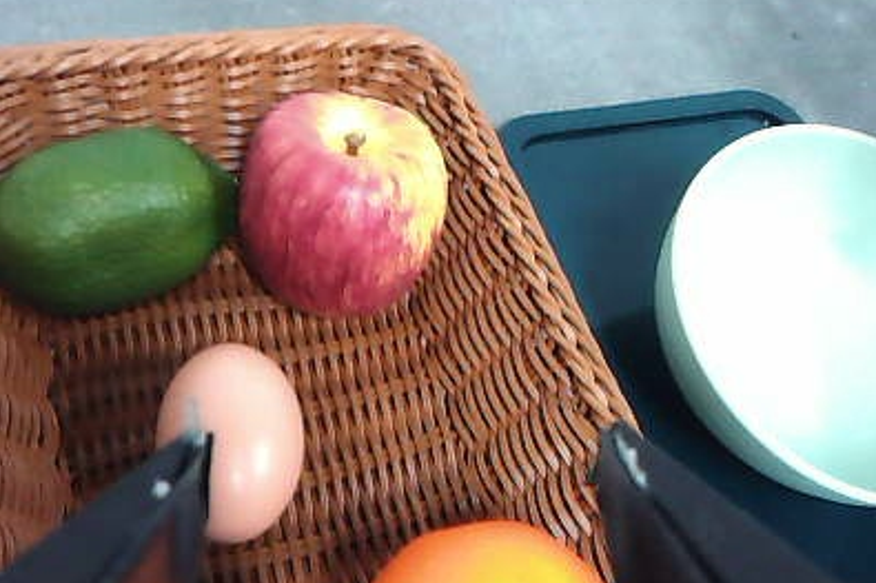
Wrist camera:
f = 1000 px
What's the minimum gripper opening that fits around the red-yellow apple @ 347,171? Roughly is fine. Tell me briefly.
Somewhere near 68 millimetres.
The red-yellow apple @ 347,171 to the basket @ 460,404, how far? Roughly is fine. Answer in a sentence.
The distance is about 95 millimetres.
Estimate the real-world distance between the egg @ 227,393 and the green fruit @ 105,218. Roughly is fine. Tell me briefly.
68 millimetres or so.
Checking: how far is the green fruit from my camera right now? Roughly is fine. Tell me briefly.
Depth: 314 millimetres.
